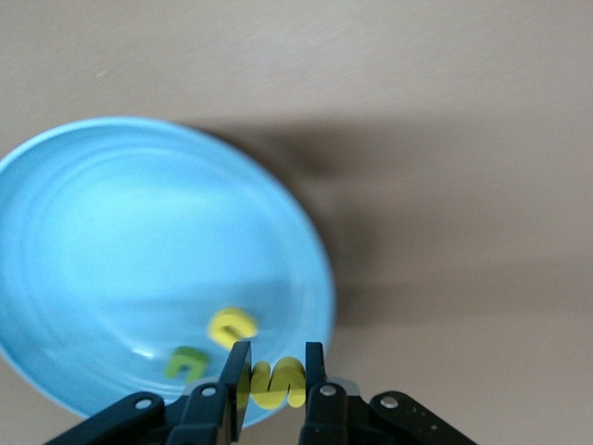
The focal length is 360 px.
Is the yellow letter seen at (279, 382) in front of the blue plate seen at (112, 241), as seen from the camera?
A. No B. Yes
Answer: B.
